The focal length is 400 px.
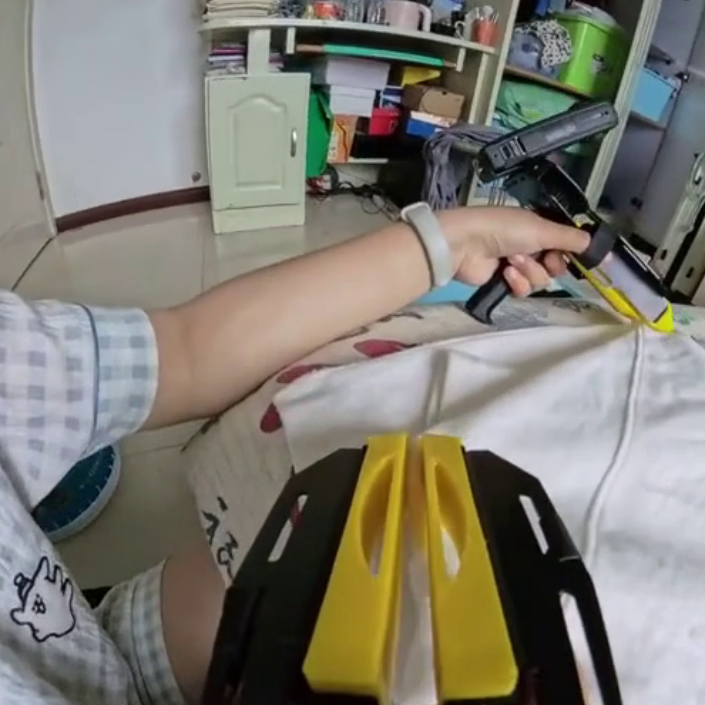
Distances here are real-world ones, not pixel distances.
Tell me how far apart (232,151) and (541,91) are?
1.619 metres

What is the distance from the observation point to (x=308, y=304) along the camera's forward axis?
0.288 meters

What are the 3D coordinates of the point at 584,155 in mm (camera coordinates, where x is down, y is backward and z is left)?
(-1272, -2081, -1327)

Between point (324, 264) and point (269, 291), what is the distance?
43mm

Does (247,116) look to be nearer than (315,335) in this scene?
No

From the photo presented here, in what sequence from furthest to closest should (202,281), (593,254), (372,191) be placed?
(372,191) → (202,281) → (593,254)

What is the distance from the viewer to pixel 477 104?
1.840m

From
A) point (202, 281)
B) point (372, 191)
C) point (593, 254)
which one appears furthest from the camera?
point (372, 191)

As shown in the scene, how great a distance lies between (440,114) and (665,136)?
165.3 centimetres

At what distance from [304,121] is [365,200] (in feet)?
2.520

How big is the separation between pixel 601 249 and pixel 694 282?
2031 mm

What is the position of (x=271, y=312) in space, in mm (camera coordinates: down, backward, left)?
(-29, -283, 57)

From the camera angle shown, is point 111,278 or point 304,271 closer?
point 304,271

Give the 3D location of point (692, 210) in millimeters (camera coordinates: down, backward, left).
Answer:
(-842, -1544, -1658)

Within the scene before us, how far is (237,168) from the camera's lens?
1818 mm

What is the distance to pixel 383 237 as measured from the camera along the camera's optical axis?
0.989ft

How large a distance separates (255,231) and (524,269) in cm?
189.3

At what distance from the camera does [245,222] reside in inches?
78.89

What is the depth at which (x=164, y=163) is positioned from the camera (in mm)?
2230

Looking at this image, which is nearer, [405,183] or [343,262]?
[343,262]

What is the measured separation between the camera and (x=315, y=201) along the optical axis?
7.862ft

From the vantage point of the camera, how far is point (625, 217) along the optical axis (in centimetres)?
250.4

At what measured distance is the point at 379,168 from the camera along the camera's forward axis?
8.123ft
